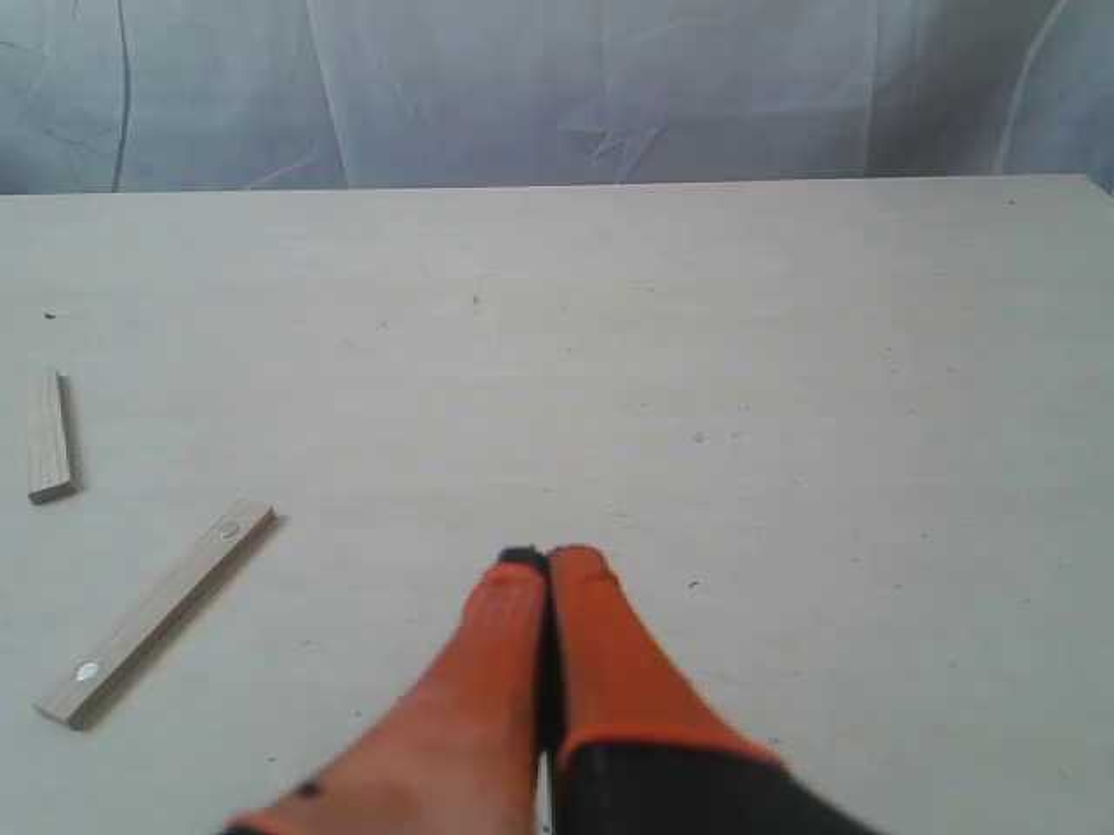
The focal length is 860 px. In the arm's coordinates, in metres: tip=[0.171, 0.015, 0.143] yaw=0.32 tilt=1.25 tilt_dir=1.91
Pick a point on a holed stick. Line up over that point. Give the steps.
Holed stick: at (154, 613)
Where the gripper would land: below the image
Offset right in the image ≈ -0.164 m
Offset up in the image ≈ 0.132 m
Image right, in the arm's axes = (cos(yaw), sin(yaw)) = (cos(0.32), sin(0.32)) = (0.949, 0.315)
Image up, in the arm's axes = (-sin(yaw), cos(yaw)) = (-0.315, 0.949)
Move = offset right · image right + offset up · image up = -0.164 · (0.949, 0.315) + 0.132 · (-0.315, 0.949) = (-0.197, 0.074) m
Target = tip + move = (0.171, 0.015) + (-0.197, 0.074) = (-0.026, 0.089) m
Distance to move = √((-0.197)² + 0.074²) = 0.210 m
Lined up to begin with (within 0.02 m)? 0.210 ≥ 0.02, so no
